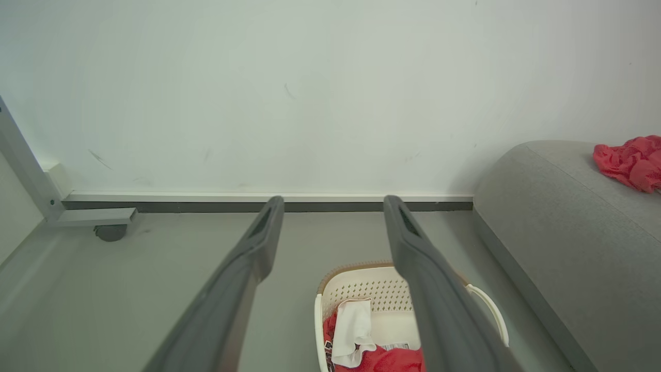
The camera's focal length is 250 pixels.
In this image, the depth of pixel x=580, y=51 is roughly 615 mm.
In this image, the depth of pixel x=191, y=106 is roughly 559 mm.
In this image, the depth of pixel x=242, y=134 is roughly 614 mm.
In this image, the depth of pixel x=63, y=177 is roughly 587 mm.
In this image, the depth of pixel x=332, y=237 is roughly 712 mm.
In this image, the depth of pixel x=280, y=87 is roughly 566 mm.
